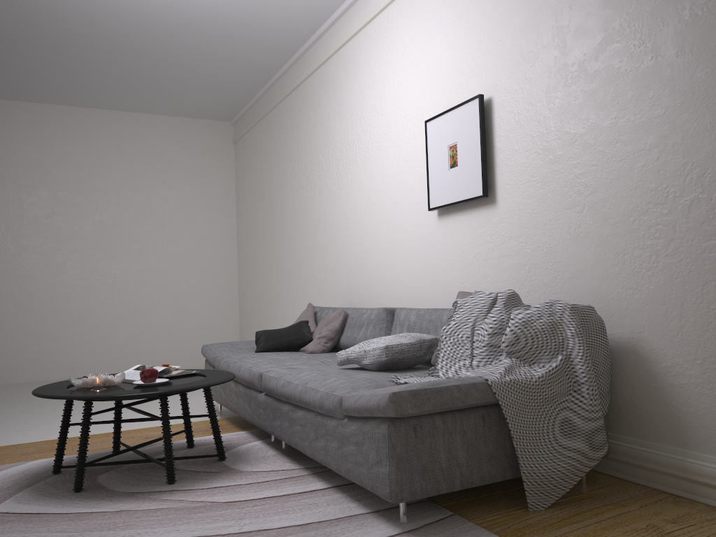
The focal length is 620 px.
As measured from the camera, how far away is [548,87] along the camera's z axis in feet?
10.00

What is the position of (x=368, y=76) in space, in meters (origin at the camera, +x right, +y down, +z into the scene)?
(-0.11, -1.48, 4.77)

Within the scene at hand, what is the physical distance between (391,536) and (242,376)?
184 cm

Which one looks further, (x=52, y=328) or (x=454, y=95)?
(x=52, y=328)

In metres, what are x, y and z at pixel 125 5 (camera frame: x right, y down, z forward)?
(-2.05, -2.10, 4.92)

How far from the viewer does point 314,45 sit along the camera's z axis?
225 inches

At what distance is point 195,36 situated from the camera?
5.54 m

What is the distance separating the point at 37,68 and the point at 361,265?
158 inches

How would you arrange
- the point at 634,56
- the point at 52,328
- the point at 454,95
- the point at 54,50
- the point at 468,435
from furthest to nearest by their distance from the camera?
the point at 52,328 → the point at 54,50 → the point at 454,95 → the point at 634,56 → the point at 468,435

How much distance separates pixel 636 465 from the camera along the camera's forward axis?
2579 mm

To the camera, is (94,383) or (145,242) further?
(145,242)

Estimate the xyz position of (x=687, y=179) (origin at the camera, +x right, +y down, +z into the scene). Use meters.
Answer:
(1.18, -0.35, 2.39)

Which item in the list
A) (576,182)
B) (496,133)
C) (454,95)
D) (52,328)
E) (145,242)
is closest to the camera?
(576,182)

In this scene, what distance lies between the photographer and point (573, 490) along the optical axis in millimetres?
2536

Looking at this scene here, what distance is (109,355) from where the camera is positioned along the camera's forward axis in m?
7.42

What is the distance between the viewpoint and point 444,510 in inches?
91.6

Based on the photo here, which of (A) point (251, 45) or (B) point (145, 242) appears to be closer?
(A) point (251, 45)

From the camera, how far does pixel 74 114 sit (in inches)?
290

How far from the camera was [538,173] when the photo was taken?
312cm

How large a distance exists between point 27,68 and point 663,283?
628 cm

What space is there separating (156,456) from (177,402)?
1984 mm

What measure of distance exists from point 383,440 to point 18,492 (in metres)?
1.77

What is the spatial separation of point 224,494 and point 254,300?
5.05 metres
